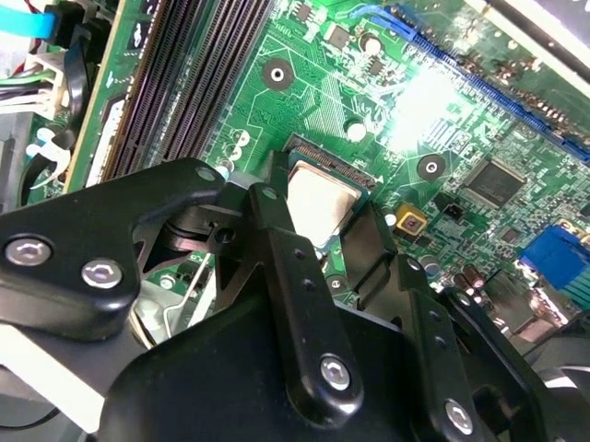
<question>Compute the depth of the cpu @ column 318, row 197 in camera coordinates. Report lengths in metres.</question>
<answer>Estimated at 0.152 metres.</answer>
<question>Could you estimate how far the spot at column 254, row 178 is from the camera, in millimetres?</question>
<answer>154 millimetres from the camera.</answer>
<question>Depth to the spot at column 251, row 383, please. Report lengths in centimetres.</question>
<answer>About 6.1 centimetres.</answer>
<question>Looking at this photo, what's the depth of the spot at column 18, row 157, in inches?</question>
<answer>Around 6.4 inches.</answer>
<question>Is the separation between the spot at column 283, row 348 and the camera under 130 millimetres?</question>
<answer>yes</answer>
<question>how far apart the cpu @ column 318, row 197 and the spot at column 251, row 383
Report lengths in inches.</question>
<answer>About 3.9 inches, straight-line.</answer>
